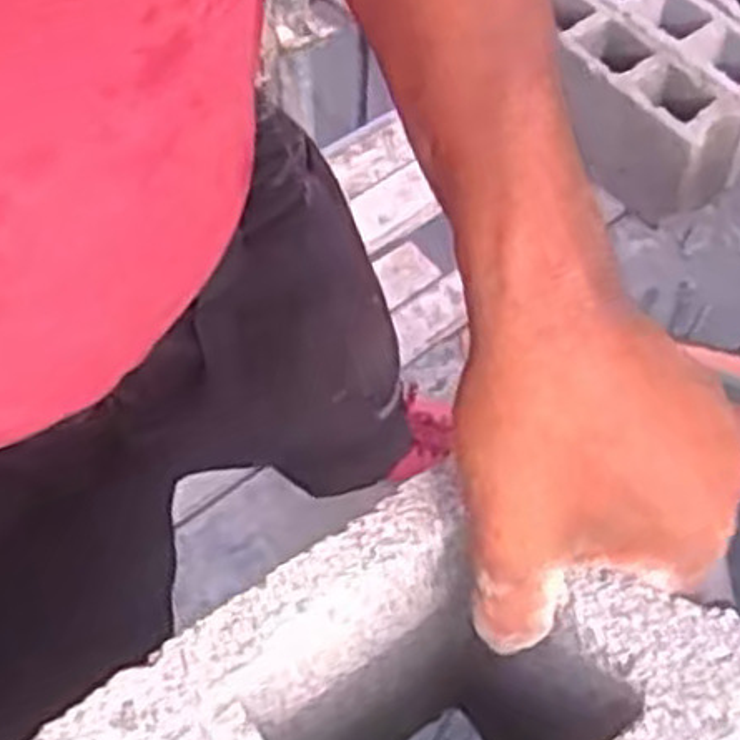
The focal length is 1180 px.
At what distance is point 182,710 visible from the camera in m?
0.344

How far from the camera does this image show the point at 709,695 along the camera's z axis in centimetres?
33.9

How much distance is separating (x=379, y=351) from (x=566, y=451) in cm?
61.7

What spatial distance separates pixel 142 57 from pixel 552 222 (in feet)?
0.416

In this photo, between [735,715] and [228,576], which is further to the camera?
[228,576]

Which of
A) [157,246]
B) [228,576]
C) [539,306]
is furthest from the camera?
[228,576]

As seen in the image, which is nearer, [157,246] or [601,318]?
[601,318]

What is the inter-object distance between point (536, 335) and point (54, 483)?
12.22 inches

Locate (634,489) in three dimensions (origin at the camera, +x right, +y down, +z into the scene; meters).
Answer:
(0.075, 0.033, 0.331)

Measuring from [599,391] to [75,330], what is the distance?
18.9 centimetres

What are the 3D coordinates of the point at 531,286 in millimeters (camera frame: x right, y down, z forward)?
(46, -24, 332)

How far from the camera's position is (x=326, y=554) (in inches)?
14.34

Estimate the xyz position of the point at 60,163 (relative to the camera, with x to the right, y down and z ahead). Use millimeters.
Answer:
(-90, -61, 350)

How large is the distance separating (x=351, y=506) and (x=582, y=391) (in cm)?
110.8

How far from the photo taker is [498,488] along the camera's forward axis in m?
0.338

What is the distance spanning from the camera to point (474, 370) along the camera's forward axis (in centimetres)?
34.2

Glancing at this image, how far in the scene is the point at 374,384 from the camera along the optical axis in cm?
97.9

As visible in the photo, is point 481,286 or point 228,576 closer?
point 481,286

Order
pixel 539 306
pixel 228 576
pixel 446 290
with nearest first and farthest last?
pixel 539 306 < pixel 228 576 < pixel 446 290

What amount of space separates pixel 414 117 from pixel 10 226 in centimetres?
12.8

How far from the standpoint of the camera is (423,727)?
0.509 metres

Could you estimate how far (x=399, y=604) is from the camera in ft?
1.290

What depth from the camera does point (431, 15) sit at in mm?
363
